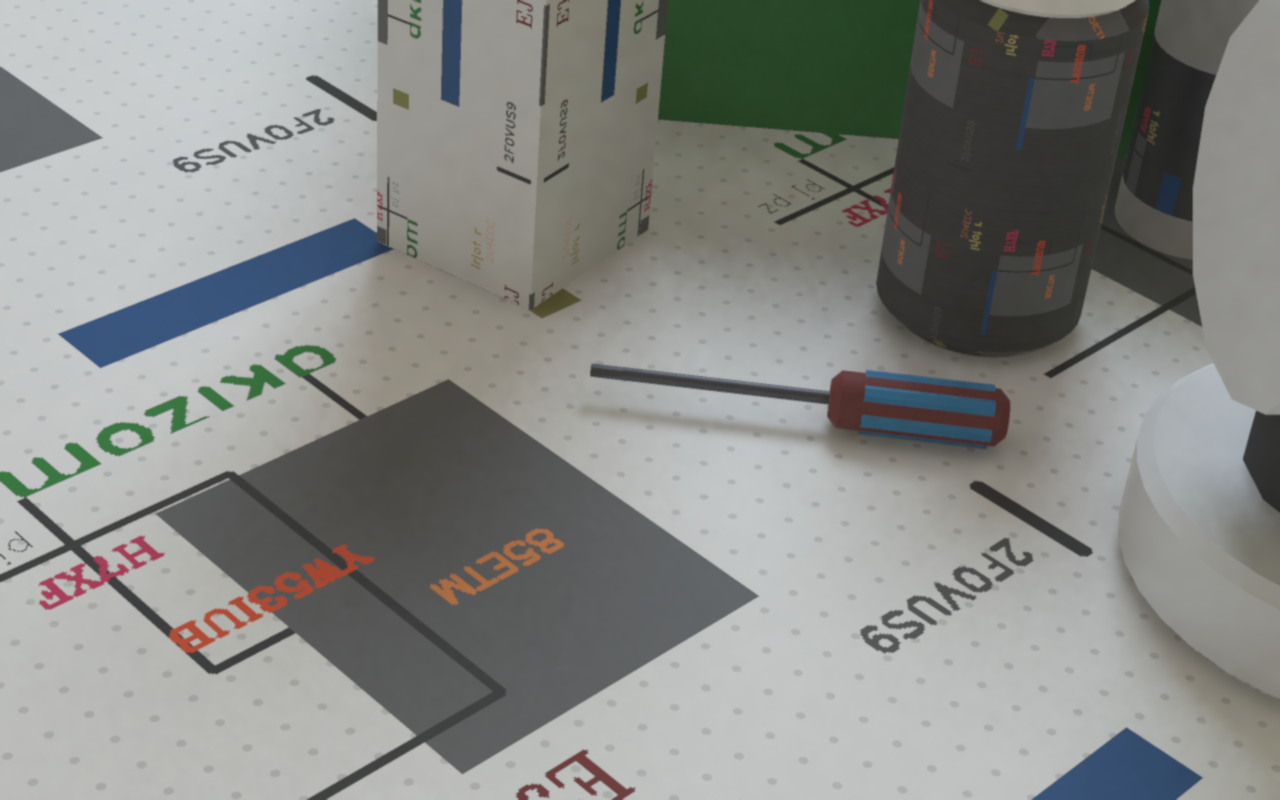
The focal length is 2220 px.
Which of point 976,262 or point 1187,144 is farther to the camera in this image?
point 1187,144

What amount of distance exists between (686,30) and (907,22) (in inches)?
3.18

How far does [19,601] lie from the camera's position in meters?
0.588

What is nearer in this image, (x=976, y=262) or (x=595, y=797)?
(x=595, y=797)

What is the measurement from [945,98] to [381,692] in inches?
9.90

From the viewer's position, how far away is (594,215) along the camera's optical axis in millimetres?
731

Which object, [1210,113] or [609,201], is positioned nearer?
[1210,113]

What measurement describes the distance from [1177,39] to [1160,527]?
213 millimetres

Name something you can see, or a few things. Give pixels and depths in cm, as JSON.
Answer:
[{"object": "screwdriver", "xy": [871, 402], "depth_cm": 66.6}]

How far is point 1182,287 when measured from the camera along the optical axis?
30.01 inches

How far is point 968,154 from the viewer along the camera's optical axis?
67.4 cm

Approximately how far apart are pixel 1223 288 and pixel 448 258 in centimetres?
26.1

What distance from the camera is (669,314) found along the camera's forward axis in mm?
725

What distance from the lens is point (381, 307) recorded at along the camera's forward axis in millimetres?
716

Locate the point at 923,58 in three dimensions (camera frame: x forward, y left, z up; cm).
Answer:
(67.6, -8.7, 10.4)

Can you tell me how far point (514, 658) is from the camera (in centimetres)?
58.4

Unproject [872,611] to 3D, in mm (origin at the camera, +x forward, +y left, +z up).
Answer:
(610, -64, -58)

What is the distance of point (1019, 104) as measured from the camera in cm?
65.9
